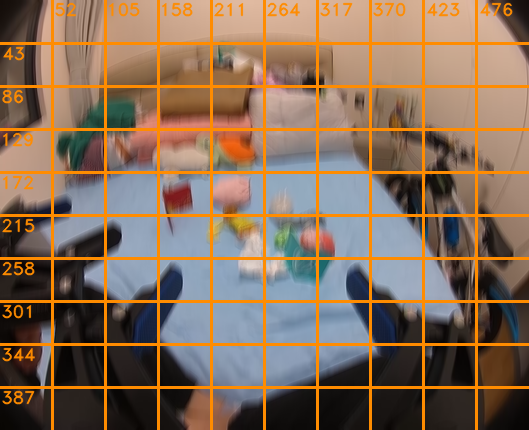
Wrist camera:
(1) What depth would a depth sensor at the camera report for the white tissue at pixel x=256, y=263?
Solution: 0.431 m from the camera.
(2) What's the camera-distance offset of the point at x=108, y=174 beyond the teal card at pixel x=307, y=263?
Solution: The point at x=108, y=174 is 0.450 m farther back.
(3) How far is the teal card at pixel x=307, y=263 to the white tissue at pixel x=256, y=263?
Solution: ~0.110 m
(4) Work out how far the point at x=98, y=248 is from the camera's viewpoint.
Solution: I'd estimate 0.091 m.
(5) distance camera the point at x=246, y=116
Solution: It's roughly 0.841 m from the lens.
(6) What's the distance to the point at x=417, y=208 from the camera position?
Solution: Depth: 0.769 m.
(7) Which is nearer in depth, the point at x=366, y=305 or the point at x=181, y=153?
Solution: The closer one is the point at x=366, y=305.
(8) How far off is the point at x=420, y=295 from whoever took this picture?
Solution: Estimated at 0.355 m.
